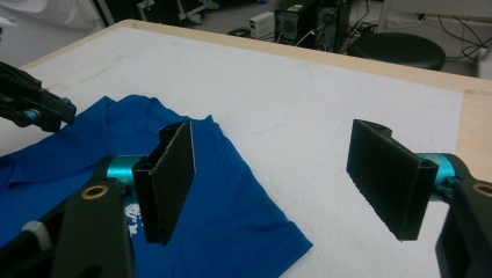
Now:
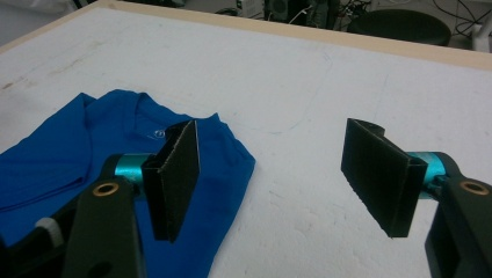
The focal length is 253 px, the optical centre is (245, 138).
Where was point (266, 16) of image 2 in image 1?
[276, 36]
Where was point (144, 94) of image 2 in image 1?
[155, 99]
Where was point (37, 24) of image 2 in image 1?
[68, 39]
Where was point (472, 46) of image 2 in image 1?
[477, 69]
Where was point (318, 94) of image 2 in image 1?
[298, 103]
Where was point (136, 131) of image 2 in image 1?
[146, 128]
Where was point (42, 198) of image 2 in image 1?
[69, 175]
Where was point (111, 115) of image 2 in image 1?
[128, 114]
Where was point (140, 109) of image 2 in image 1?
[151, 111]
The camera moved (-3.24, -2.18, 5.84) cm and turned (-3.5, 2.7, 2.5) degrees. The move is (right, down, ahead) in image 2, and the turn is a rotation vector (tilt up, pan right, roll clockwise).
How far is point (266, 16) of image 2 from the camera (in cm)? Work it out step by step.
Same point in image 1: (276, 36)
Lens distortion: small
With the camera's turn undone = (276, 36) rotated by (3.5, -2.7, -2.5) degrees = (260, 17)
Disparity in x = 260 - 266 = -6 px, too small to triangulate
Depth: about 158.0 cm
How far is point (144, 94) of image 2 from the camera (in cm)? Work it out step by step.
Same point in image 1: (155, 99)
Lens distortion: small
With the camera's turn undone = (155, 99) rotated by (3.5, -2.7, -2.5) degrees = (138, 87)
Disparity in y = 87 - 94 = -7 px, too small to triangulate
Depth: about 32.7 cm
